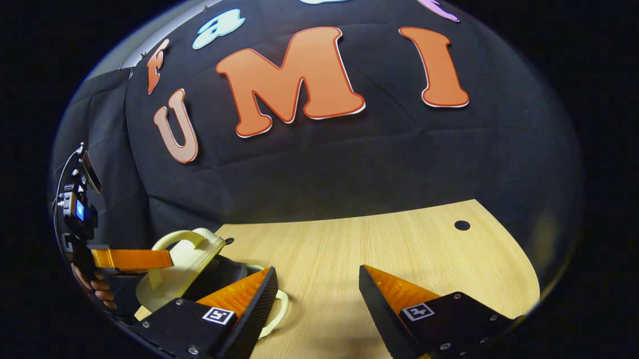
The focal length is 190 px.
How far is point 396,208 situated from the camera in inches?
21.82

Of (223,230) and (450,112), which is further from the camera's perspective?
(223,230)

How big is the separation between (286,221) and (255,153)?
1.023 feet

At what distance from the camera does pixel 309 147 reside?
46.5 cm

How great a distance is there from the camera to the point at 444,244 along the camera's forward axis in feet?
1.24

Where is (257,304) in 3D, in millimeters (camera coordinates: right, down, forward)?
(-37, 85, 80)

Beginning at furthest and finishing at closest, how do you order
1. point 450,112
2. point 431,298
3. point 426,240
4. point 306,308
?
point 426,240 > point 450,112 > point 306,308 > point 431,298

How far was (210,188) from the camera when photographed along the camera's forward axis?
58.1 cm

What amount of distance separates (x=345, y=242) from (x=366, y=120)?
0.38 metres

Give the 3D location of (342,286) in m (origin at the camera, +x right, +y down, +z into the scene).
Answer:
(0.054, 0.276, 0.342)

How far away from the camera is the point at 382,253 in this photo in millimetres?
416

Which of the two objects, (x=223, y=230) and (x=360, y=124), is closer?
(x=360, y=124)

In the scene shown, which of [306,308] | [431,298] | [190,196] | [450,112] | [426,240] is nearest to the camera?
[431,298]

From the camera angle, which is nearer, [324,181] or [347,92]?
[347,92]

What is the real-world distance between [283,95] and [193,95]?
322 millimetres

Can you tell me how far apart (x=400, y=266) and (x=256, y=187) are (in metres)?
0.50

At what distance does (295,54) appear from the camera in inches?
13.23

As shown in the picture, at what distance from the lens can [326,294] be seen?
0.33m

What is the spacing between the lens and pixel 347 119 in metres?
0.41

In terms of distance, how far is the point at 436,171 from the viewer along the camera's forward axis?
45.4 cm

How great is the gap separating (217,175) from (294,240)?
1.182ft

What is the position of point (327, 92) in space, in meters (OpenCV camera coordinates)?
(0.021, -0.234, 0.378)

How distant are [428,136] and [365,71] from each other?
0.791ft
